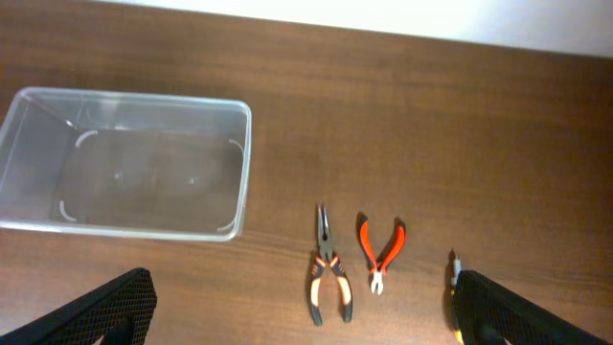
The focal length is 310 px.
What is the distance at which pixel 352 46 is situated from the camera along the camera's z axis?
0.572m

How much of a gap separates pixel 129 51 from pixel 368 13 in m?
0.430

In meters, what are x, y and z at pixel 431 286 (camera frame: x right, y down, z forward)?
(0.190, 0.171, 0.460)

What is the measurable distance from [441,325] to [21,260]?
617 millimetres

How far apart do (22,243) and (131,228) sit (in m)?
0.158

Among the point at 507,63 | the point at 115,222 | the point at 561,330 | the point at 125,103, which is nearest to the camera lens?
the point at 561,330

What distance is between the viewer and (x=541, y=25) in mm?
530

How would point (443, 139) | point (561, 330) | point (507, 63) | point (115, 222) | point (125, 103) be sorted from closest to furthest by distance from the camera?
point (561, 330) → point (125, 103) → point (115, 222) → point (443, 139) → point (507, 63)

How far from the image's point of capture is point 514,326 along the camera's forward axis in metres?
0.069

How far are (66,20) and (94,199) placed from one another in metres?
0.350

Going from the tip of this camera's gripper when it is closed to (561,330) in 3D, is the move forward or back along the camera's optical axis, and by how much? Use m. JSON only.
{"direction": "back", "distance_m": 0.034}

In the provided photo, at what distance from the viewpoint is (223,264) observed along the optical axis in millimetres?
458

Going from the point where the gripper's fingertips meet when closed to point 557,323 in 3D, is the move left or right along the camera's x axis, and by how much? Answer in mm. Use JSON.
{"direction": "right", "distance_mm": 52}

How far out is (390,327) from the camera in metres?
0.443

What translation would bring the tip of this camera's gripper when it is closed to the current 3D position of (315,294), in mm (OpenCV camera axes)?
(17, 140, 345)

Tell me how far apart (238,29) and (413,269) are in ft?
1.676

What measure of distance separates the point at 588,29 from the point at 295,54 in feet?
1.656

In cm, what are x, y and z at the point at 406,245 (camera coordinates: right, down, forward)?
(15.8, 11.4, 47.5)

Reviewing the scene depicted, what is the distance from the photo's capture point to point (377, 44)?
57.5 cm

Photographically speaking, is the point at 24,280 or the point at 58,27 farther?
the point at 58,27

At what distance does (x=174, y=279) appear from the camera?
450 mm

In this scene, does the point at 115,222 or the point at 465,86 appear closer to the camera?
the point at 115,222

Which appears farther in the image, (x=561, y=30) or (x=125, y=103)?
(x=561, y=30)

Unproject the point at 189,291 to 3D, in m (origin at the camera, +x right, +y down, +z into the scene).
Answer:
(-0.165, 0.174, 0.446)

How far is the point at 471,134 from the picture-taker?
0.532 metres

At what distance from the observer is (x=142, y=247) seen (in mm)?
460

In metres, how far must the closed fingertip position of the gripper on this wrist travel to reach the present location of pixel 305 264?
0.382
